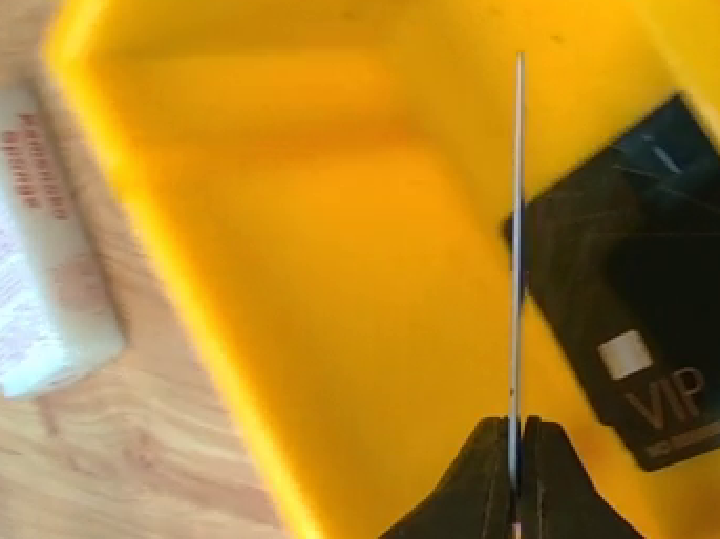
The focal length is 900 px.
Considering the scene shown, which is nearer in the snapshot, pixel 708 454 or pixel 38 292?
pixel 708 454

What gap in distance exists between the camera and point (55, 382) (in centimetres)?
38.7

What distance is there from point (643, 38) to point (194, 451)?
0.24m

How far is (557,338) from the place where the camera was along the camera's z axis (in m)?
0.20

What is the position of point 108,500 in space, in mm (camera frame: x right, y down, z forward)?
(-111, 105, 424)

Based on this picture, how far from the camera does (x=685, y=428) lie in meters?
0.18

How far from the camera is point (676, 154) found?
169 millimetres

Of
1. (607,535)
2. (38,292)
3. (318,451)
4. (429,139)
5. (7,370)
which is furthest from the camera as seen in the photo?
(7,370)

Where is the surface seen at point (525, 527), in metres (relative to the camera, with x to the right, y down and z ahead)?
(0.018, 0.027, 0.093)

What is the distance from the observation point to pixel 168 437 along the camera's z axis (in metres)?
0.37

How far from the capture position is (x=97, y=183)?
364mm

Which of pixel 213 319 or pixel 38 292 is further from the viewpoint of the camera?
pixel 38 292

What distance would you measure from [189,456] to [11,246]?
0.337ft

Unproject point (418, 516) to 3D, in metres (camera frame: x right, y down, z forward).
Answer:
(0.007, 0.027, 0.098)

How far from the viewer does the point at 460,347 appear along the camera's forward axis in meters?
0.19

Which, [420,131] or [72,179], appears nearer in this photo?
[420,131]

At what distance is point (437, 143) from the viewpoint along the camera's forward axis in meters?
0.22

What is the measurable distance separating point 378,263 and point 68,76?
0.227 ft

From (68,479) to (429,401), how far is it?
1.038 feet

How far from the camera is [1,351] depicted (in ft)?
1.29

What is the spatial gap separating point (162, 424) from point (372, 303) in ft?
0.67

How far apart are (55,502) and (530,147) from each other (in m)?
0.36

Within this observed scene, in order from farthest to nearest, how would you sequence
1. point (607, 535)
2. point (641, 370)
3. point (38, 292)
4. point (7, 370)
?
point (7, 370), point (38, 292), point (641, 370), point (607, 535)
